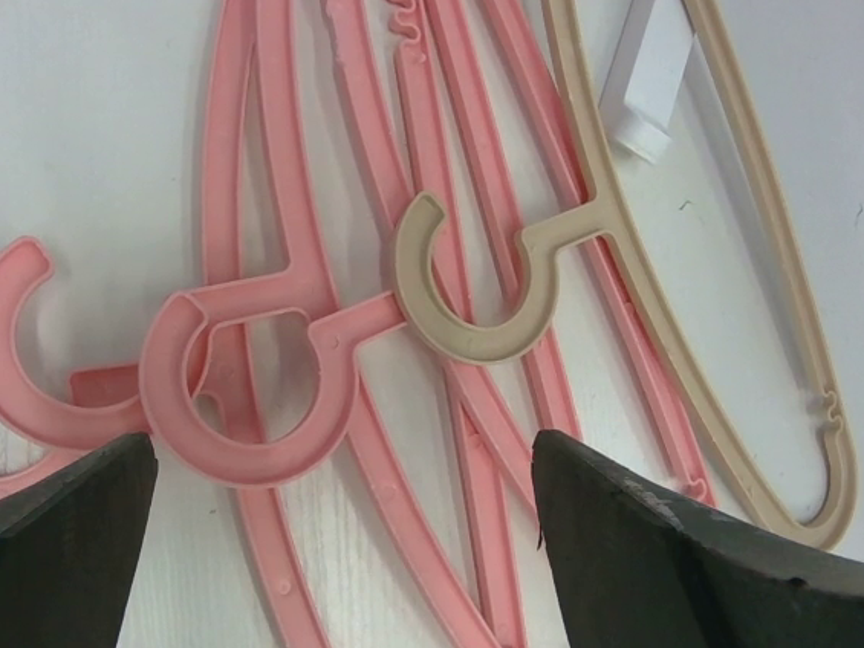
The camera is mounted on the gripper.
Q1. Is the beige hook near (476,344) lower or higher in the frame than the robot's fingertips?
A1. In the frame, the beige hook near (476,344) appears higher than the robot's fingertips.

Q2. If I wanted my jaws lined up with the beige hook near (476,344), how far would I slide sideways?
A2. Roughly 5.4 centimeters right.

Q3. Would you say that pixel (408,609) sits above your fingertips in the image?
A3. No.

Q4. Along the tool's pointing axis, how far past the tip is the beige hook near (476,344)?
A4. Roughly 9.7 centimeters.

